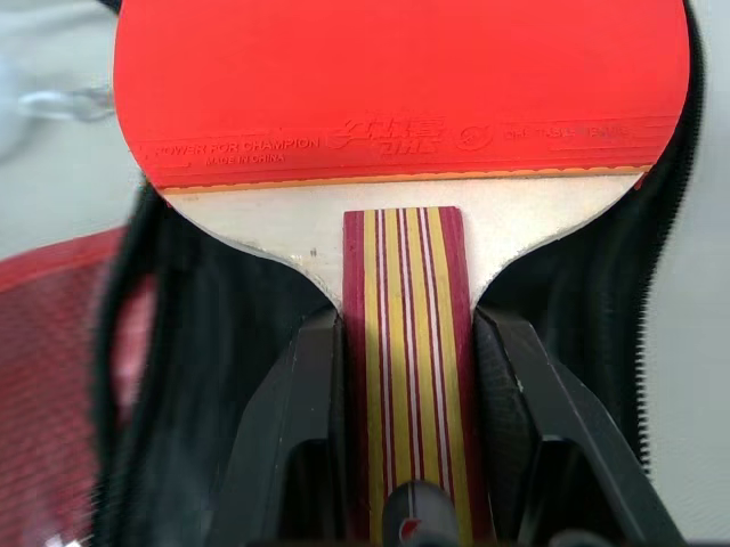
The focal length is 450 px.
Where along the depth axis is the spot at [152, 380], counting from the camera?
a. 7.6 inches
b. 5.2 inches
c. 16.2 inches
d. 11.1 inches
b.
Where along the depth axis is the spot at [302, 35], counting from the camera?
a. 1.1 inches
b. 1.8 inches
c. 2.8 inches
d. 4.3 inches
d.
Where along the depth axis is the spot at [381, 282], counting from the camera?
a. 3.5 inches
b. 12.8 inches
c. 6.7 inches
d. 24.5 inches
a.
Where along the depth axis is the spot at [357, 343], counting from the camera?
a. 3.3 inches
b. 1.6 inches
a.
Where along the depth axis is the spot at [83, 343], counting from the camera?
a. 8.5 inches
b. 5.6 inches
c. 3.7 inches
b.
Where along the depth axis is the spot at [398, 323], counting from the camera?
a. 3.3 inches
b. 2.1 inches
a.
